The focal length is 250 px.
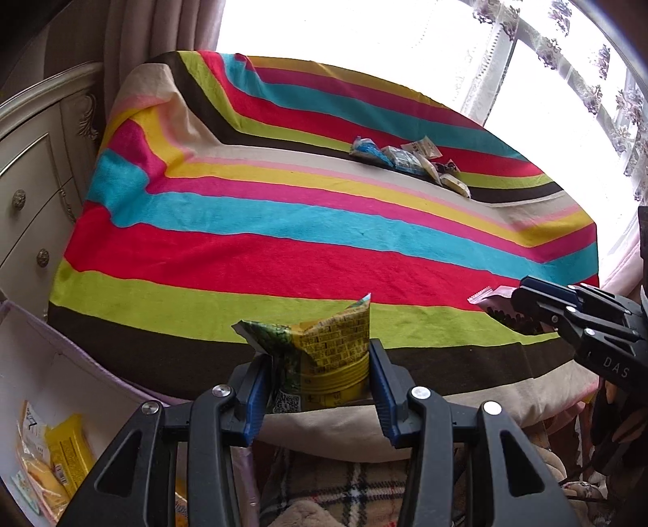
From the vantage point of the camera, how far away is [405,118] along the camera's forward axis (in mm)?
471

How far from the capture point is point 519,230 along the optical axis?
419mm

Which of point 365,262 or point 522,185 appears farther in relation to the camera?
point 522,185

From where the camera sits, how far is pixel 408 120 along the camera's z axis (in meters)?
0.47

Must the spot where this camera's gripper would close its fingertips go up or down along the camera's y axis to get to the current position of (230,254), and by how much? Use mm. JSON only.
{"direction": "up", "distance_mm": 56}

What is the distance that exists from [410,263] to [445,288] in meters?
0.05

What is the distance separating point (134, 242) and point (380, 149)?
0.48m

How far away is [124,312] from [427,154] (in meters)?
0.60

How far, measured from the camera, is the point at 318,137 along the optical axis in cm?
44.0

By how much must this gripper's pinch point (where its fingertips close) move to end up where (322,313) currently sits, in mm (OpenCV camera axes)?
(3, -7, 61)

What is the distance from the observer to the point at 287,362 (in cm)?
8.6

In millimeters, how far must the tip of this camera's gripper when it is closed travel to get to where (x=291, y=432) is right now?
64

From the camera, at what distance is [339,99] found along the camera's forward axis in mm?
448

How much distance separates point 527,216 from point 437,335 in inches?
18.50

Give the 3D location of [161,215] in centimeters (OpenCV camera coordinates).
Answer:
(-16.9, -6.7, 22.3)

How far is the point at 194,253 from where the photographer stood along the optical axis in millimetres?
202

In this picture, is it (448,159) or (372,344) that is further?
(448,159)

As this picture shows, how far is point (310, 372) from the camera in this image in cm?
8.3

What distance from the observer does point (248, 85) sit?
0.40 meters

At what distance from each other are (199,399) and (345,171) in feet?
1.24

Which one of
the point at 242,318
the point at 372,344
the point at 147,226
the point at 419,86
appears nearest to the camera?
the point at 372,344

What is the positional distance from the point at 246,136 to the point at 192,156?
0.12 meters

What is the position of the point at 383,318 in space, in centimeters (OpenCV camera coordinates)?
(5.3, 3.3, 20.0)

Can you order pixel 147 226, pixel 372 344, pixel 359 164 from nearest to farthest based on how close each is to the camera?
pixel 372 344, pixel 147 226, pixel 359 164

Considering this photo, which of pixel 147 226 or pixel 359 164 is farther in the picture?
pixel 359 164

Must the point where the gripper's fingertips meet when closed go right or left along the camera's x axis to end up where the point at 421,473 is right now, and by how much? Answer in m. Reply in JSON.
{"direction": "right", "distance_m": 0.024}

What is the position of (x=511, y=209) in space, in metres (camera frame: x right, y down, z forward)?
(0.448, -0.161, 0.441)
